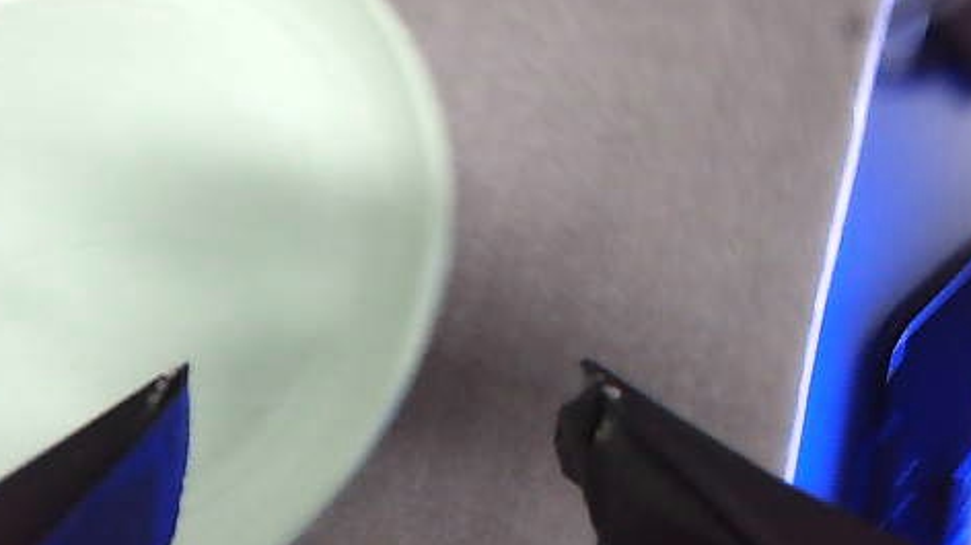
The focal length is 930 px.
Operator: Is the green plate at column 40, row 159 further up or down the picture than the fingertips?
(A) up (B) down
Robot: (A)
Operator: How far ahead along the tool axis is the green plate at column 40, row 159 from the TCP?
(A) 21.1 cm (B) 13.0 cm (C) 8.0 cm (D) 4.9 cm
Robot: (B)
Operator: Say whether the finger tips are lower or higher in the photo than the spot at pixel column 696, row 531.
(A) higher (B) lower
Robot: (A)
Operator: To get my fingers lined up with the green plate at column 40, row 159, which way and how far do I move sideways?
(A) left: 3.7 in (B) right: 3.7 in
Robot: (A)
